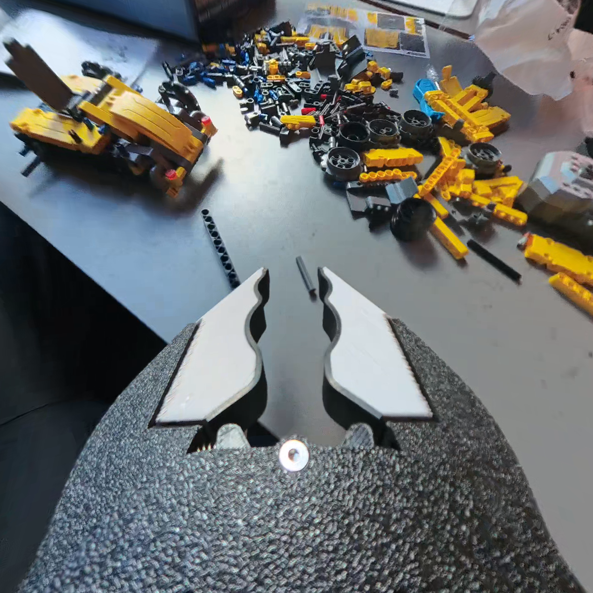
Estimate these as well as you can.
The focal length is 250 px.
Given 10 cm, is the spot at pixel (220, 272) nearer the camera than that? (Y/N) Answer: N.
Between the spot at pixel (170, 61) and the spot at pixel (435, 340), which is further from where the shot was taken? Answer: The spot at pixel (170, 61).
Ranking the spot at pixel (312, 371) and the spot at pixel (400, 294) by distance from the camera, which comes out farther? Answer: The spot at pixel (400, 294).
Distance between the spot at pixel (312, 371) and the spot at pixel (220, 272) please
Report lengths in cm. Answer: 9.8 cm.
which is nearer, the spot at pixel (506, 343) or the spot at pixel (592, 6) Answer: The spot at pixel (506, 343).
